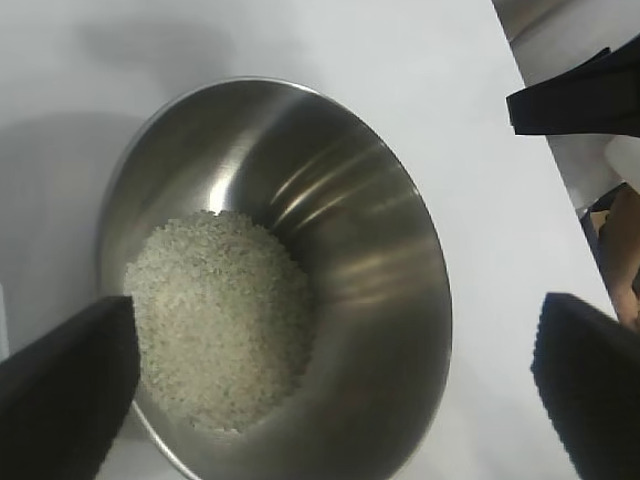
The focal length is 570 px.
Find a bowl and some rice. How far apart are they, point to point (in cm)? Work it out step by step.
Bowl: pixel (271, 150), depth ≈ 36.7 cm
Rice: pixel (223, 309), depth ≈ 35.7 cm
Offset across the image ≈ 10.4 cm
Depth offset = 36.7 − 35.7 = 1.0 cm
Total distance = √(offset across the image² + depth offset²) = √(10.4² + 1.0²) = 10.4 cm
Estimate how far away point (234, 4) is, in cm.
47.6
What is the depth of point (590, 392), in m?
0.10
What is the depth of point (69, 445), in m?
0.10
